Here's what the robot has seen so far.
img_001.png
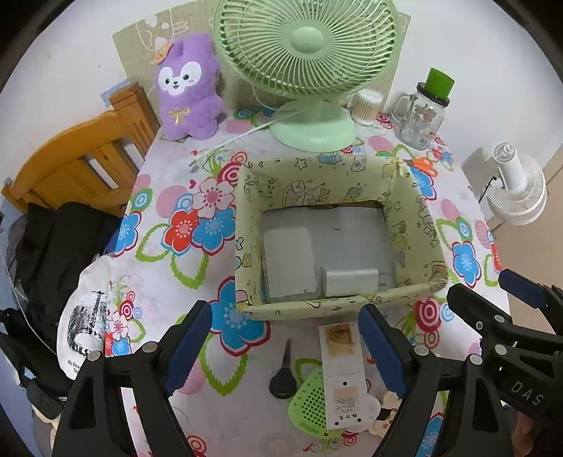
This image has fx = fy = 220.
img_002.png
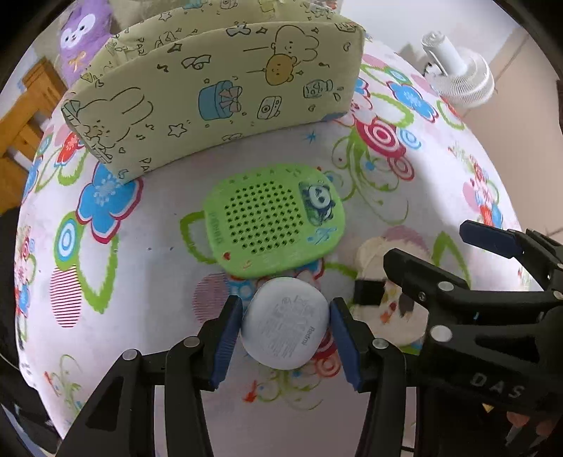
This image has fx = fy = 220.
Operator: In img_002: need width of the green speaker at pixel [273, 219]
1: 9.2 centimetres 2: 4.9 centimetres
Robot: 1
